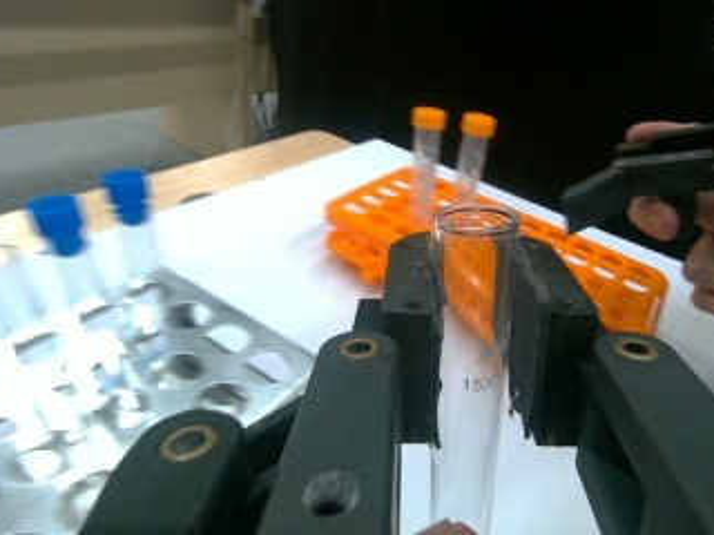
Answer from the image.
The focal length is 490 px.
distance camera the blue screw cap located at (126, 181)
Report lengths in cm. around 19.1 centimeters
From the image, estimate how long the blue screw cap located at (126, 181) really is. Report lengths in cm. around 2.2 centimeters
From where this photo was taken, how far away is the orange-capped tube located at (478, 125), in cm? around 33.2 centimeters
